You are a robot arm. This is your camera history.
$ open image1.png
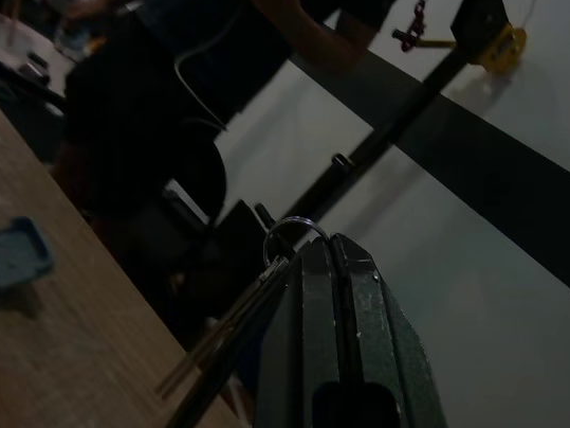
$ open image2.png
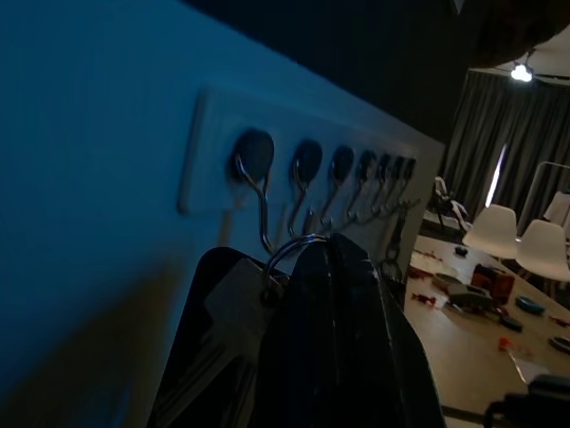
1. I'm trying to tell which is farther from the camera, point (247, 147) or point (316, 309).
point (247, 147)
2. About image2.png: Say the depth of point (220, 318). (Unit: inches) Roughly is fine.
approximately 4 in
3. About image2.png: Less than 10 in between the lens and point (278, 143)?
yes
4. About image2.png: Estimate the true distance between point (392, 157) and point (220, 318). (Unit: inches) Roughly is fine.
approximately 9 in
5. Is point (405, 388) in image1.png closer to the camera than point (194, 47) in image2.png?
yes
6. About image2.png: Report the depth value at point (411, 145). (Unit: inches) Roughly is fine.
approximately 14 in
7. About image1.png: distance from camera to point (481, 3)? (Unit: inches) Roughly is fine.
approximately 41 in
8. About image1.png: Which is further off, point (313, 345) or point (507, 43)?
point (507, 43)
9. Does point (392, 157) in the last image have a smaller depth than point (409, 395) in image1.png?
no
